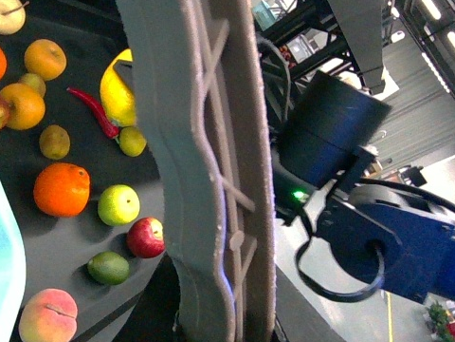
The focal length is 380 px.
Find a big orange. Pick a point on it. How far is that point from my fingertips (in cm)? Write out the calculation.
Where the fingertips would meet: at (208, 241), depth ~ 10.2 cm
Big orange: at (61, 190), depth ~ 61.1 cm
Ahead = object depth - fingertip depth = 61.1 - 10.2 = 50.9 cm
Right of the fingertips ~ -19.4 cm
Down from the fingertips ~ 2.5 cm
Total distance = sqrt(ahead**2 + right**2 + down**2) = sqrt(50.9**2 + (-19.4)**2 + 2.5**2) = 54.5 cm
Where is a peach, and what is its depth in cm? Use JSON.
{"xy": [48, 324], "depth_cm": 49.6}
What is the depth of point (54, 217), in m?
0.65
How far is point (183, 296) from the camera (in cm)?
6.7
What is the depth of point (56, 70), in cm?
76.2
